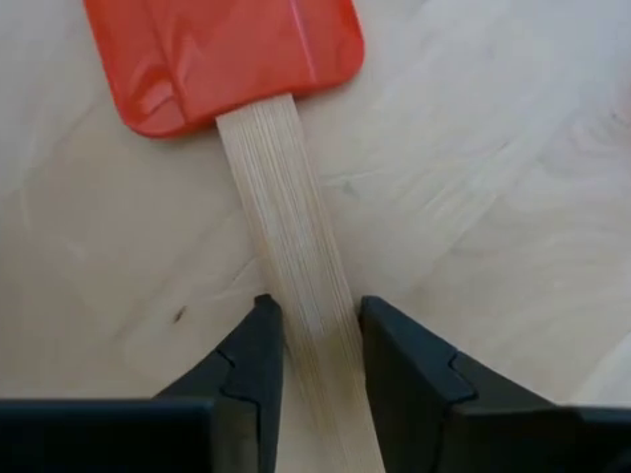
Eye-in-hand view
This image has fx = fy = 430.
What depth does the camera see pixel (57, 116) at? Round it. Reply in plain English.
From the look of it, pixel (57, 116) is 10cm from the camera.
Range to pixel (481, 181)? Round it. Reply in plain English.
Pixel (481, 181) appears at a camera distance of 11cm.
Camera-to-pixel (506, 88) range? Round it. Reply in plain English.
Relative to the camera, pixel (506, 88) sits at a depth of 11cm.
